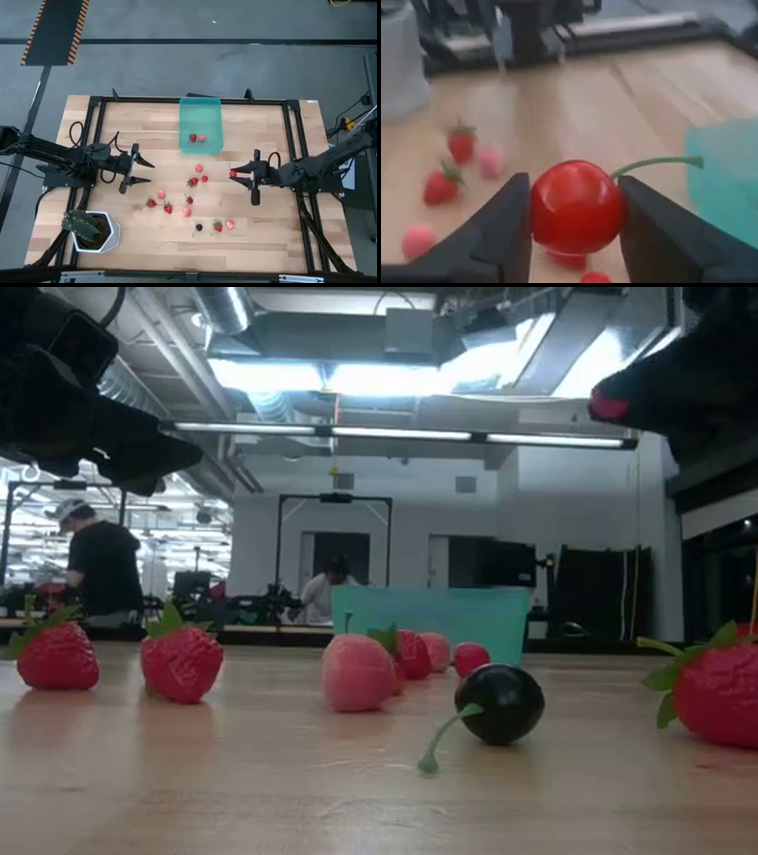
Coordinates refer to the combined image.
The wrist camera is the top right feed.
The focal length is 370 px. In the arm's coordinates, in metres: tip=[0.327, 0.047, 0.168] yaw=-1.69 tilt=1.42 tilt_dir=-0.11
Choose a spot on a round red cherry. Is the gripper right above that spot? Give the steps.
Round red cherry: pixel (577, 208)
Spot straight below the gripper: (570, 201)
Offset right in the picture: about 0.001 m
Offset up in the picture: about -0.014 m
Picture right, in the arm's axes = (cos(yaw), sin(yaw)) = (cos(-1.69), sin(-1.69)) = (-0.119, -0.993)
Picture up, in the arm's axes = (-sin(yaw), cos(yaw)) = (0.993, -0.119)
Move = offset right * picture right + offset up * picture up = 0.001 * (-0.119, -0.993) + (-0.014) * (0.993, -0.119) = (-0.014, 0.001) m
New position = tip + move = (0.327, 0.047) + (-0.014, 0.001) = (0.313, 0.048) m
Length of the move = sqrt((-0.014)^2 + 0.001^2) = 0.014 m
Lined up (within 0.02 m)? 0.014 < 0.02, so yes
